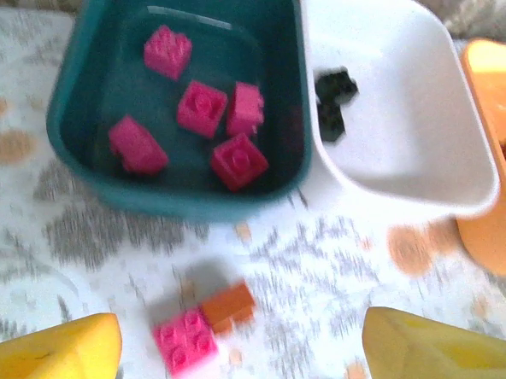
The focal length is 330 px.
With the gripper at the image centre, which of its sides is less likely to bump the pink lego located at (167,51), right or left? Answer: right
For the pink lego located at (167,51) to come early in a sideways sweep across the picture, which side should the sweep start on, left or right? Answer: left
